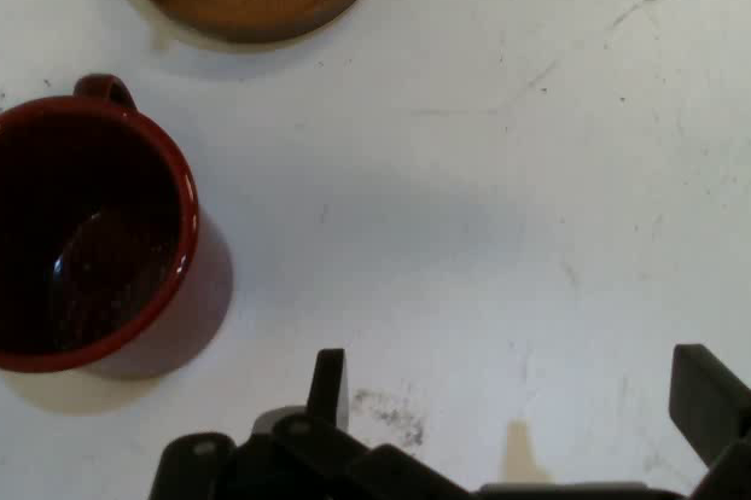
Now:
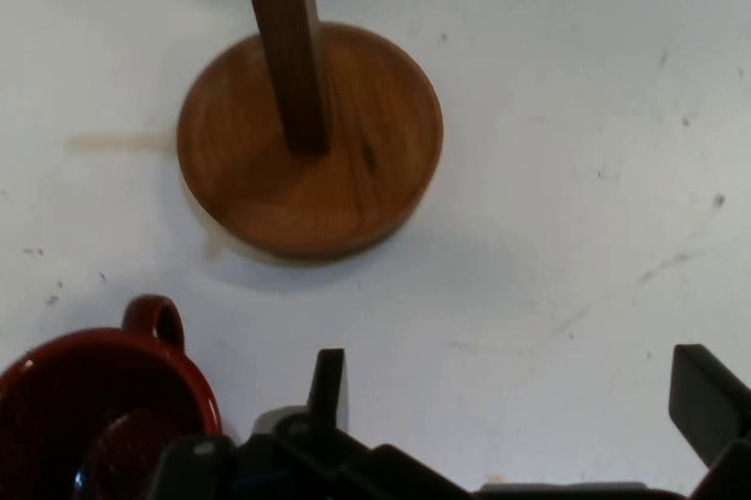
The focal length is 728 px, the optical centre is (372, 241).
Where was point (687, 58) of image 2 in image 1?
out of view
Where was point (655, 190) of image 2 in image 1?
out of view
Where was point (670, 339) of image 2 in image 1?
[645, 81]
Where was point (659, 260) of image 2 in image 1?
[630, 3]
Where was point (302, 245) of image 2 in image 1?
[256, 23]
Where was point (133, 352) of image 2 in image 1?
[90, 120]
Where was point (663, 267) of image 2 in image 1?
[634, 10]
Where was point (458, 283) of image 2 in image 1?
[425, 50]
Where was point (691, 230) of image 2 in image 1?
out of view
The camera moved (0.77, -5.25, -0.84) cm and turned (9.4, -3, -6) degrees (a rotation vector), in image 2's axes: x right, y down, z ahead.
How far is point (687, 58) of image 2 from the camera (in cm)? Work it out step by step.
Match in image 1: out of view, so can't triangulate
Depth ≈ 44.0 cm
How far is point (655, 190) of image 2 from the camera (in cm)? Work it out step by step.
Match in image 1: out of view, so can't triangulate
Depth ≈ 40.2 cm
